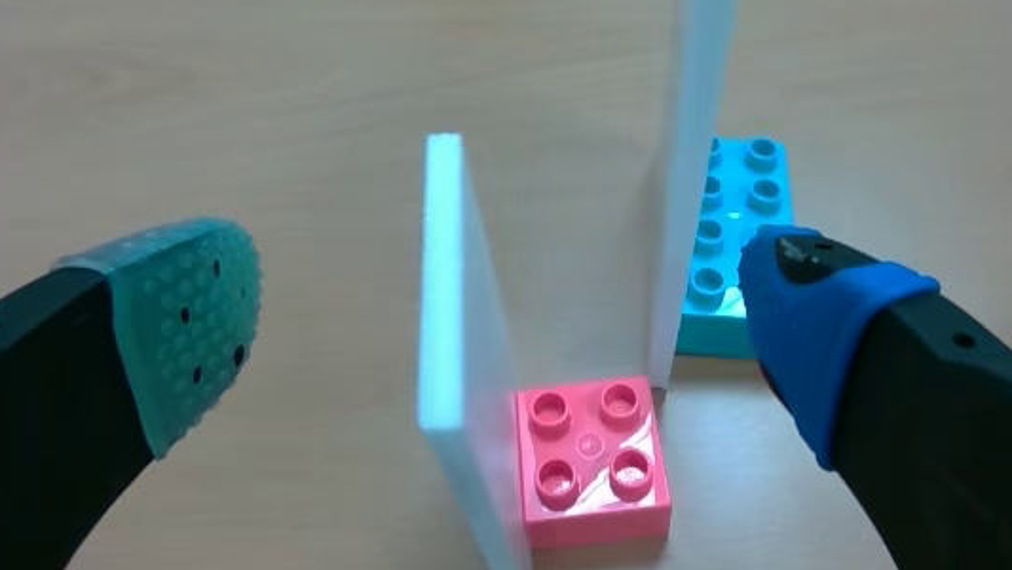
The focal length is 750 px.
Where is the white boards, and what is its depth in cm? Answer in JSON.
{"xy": [454, 354], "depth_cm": 9.7}
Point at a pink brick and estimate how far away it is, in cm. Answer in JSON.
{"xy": [593, 462], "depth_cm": 16.5}
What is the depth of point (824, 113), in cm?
25.7
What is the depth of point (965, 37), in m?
0.278
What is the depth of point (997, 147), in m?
0.243
